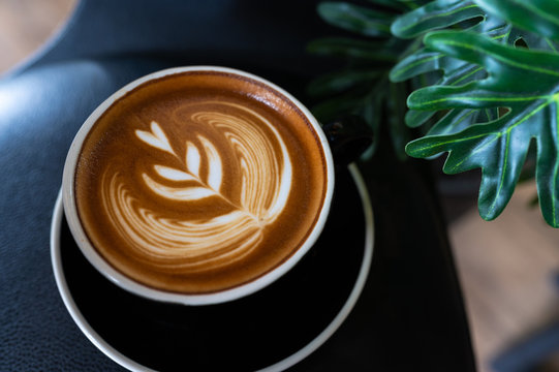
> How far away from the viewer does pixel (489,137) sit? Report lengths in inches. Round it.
The depth is 12 inches.
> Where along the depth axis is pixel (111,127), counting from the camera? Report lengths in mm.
Pixel (111,127) sits about 320 millimeters away.
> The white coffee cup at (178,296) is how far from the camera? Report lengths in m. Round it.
0.29 meters.
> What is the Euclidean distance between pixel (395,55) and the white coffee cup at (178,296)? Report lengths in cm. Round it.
Around 18 centimeters, point to point.
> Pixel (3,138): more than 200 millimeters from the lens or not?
Yes
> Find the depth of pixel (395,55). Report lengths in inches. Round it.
Pixel (395,55) sits about 16 inches away.
